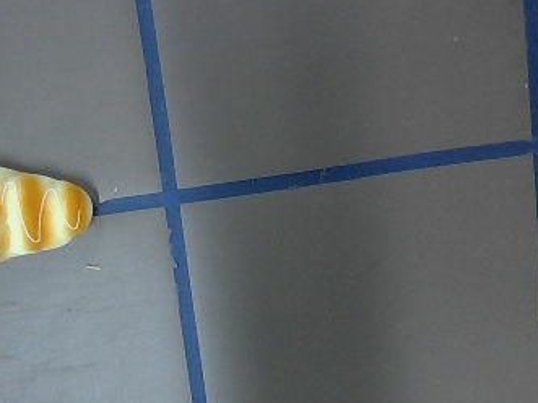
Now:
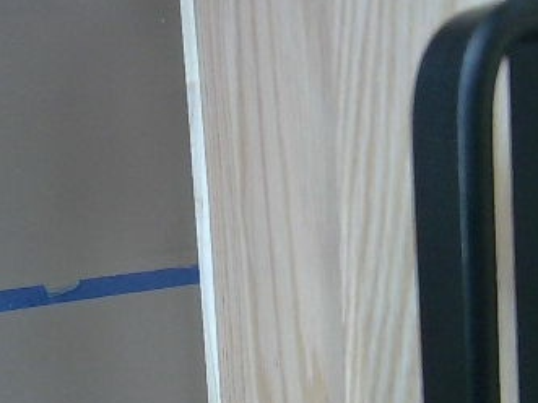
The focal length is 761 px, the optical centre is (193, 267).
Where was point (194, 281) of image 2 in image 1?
out of view
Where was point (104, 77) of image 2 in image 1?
out of view
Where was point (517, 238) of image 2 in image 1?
out of view
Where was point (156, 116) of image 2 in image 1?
out of view
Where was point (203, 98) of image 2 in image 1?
out of view
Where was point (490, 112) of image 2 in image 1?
out of view
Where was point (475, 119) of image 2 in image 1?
out of view
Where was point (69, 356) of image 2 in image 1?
out of view
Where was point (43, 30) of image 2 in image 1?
out of view
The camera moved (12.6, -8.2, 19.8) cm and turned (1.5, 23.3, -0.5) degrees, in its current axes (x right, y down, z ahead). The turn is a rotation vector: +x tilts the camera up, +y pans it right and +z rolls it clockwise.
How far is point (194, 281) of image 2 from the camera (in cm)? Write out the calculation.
Match in image 1: out of view, so can't triangulate
Depth by eye ≈ 37.1 cm
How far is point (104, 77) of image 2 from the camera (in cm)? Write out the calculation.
Match in image 1: out of view, so can't triangulate
Depth by eye ≈ 33.9 cm
